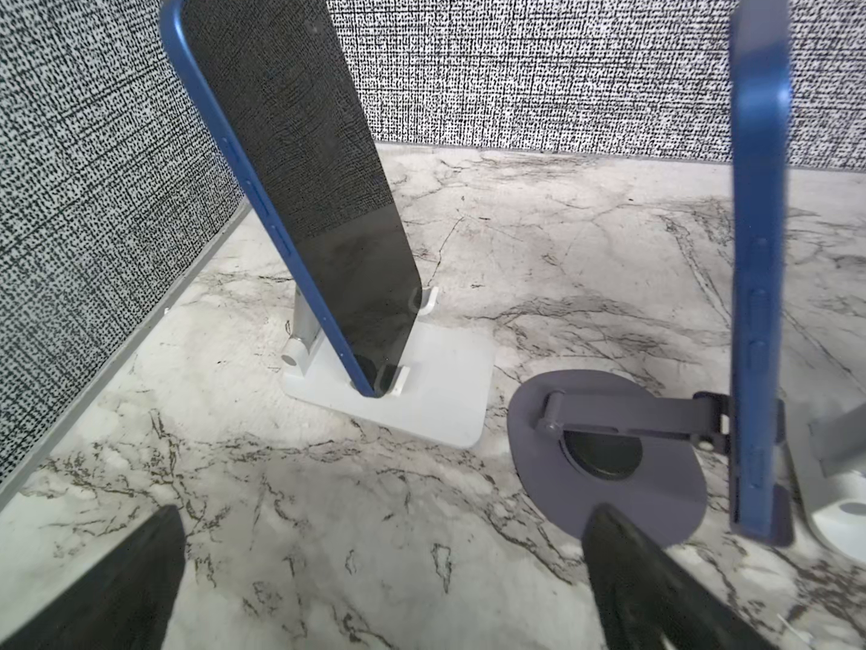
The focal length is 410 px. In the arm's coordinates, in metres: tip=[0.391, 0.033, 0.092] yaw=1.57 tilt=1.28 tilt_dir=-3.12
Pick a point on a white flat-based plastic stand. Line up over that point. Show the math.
White flat-based plastic stand: pixel (436, 388)
Going straight down, the gripper lands at: (393, 622)
Gap right in the image ≈ 0.027 m
Gap up in the image ≈ 0.091 m
Image right, in the arm's axes = (cos(yaw), sin(yaw)) = (cos(1.57), sin(1.57)) = (0.001, 1.000)
Image up, in the arm's axes = (-sin(yaw), cos(yaw)) = (-1.000, 0.001)
Move = gap right × image right + gap up × image up = 0.027 × (0.001, 1.000) + 0.091 × (-1.000, 0.001) = (-0.091, 0.027) m
Target = tip + move = (0.391, 0.033) + (-0.091, 0.027) = (0.300, 0.060) m
Length of the move = √((-0.091)² + 0.027²) = 0.095 m
Lined up before the move (within 0.02 m)? 0.095 ≥ 0.02, so no
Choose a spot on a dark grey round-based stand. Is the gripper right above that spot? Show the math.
Dark grey round-based stand: pixel (606, 458)
Going straight down, the gripper lands at: (393, 622)
Gap right in the image ≈ 0.099 m
Gap up in the image ≈ 0.054 m
Image right, in the arm's axes = (cos(yaw), sin(yaw)) = (cos(1.57), sin(1.57)) = (0.001, 1.000)
Image up, in the arm's axes = (-sin(yaw), cos(yaw)) = (-1.000, 0.001)
Move = gap right × image right + gap up × image up = 0.099 × (0.001, 1.000) + 0.054 × (-1.000, 0.001) = (-0.054, 0.099) m
Target = tip + move = (0.391, 0.033) + (-0.054, 0.099) = (0.337, 0.132) m
Length of the move = √((-0.054)² + 0.099²) = 0.113 m
Lined up (within 0.02 m)? 0.113 ≥ 0.02, so no
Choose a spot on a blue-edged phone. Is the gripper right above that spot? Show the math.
Blue-edged phone: pixel (305, 175)
Going straight down, the gripper lands at: (393, 622)
Gap right in the image ≈ -0.021 m
Gap up in the image ≈ 0.093 m
Image right, in the arm's axes = (cos(yaw), sin(yaw)) = (cos(1.57), sin(1.57)) = (0.001, 1.000)
Image up, in the arm's axes = (-sin(yaw), cos(yaw)) = (-1.000, 0.001)
Move = gap right × image right + gap up × image up = -0.021 × (0.001, 1.000) + 0.093 × (-1.000, 0.001) = (-0.093, -0.021) m
Target = tip + move = (0.391, 0.033) + (-0.093, -0.021) = (0.298, 0.012) m
Length of the move = √((-0.093)² + (-0.021)²) = 0.095 m
Lined up (within 0.02 m)? 0.095 ≥ 0.02, so no
